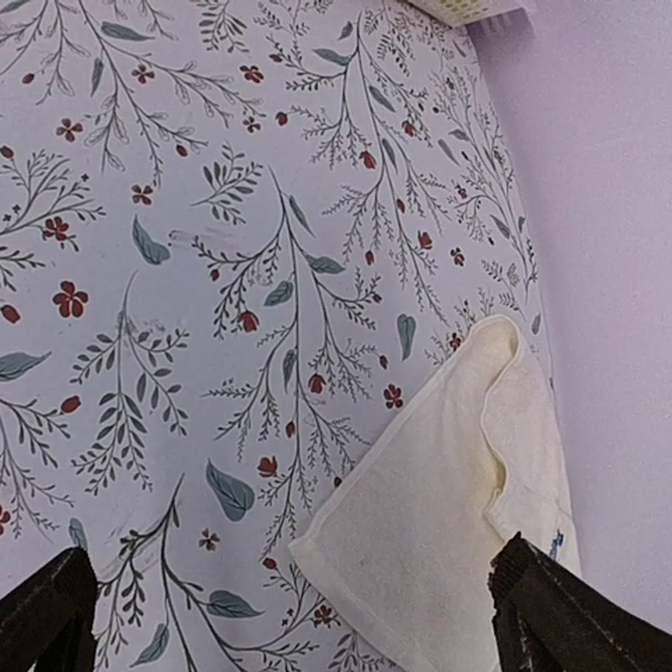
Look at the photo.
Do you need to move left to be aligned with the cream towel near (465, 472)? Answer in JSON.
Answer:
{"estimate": false}
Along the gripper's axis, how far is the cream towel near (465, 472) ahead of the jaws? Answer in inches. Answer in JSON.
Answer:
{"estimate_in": 7.2}
